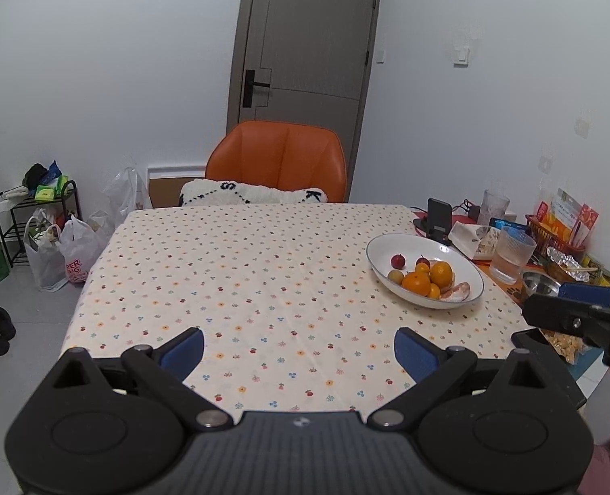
Can you see whether the surface at [283, 27] or the table located at [243, 272] is farther from the camera? Answer: The surface at [283, 27].
So how far away from us is the surface at [243, 19] in this picture? Use inches. Answer: 52.7in.
Is it the surface at [268, 337] or the surface at [113, 36] that's closer to the camera? Answer: The surface at [268, 337].
Give me the range from the camera to the surface at [377, 258]. Use inches. Answer: 19.1in.
Determine whether the surface at [330, 28] is located at a distance greater than 27in from the camera. Yes or no? Answer: Yes.
From the table located at [243, 272], how far is the surface at [283, 27]? Use inches. Answer: 66.1in.
Can you estimate how far the surface at [544, 240] is from the surface at [268, 337]? Use inches. Answer: 32.7in.
